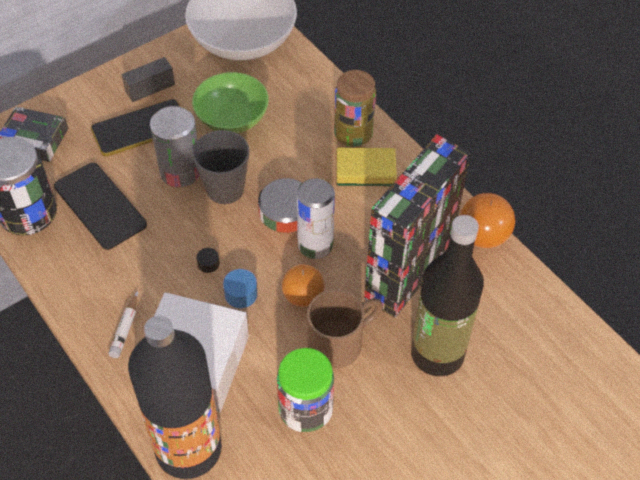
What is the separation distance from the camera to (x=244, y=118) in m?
1.626

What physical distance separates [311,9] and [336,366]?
1.617 m

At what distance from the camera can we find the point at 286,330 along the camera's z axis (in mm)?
1398

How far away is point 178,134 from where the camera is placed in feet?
4.752

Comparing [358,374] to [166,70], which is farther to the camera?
[166,70]

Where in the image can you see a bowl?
(240, 26)

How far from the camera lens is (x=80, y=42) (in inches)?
70.52

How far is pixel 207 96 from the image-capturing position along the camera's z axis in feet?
5.348

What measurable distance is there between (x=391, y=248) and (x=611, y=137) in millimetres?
1387

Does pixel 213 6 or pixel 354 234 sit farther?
pixel 213 6

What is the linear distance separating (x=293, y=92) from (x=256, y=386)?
554mm

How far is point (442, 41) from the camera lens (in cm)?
268.2

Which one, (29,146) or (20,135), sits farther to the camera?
(20,135)

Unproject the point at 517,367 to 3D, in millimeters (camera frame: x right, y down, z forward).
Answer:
(274, 177, 1366)

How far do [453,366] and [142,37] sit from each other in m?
0.934

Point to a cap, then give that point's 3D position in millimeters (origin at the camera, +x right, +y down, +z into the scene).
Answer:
(208, 260), at (-163, 30, 1443)

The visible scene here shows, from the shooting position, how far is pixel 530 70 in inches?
103.17

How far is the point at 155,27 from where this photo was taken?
188.2 cm

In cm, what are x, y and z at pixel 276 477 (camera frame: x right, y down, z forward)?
(-5.6, 30.7, 127.1)
